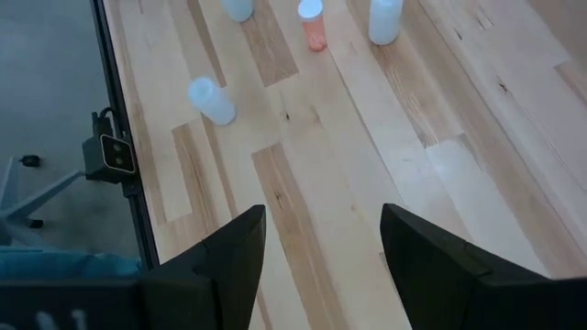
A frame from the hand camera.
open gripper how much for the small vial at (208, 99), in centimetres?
~3.5 cm
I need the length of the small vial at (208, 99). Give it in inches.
~2.5 in
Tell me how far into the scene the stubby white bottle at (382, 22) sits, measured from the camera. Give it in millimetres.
~314 mm
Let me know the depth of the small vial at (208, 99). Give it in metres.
~0.310 m
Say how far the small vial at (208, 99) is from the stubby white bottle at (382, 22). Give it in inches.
~7.9 in
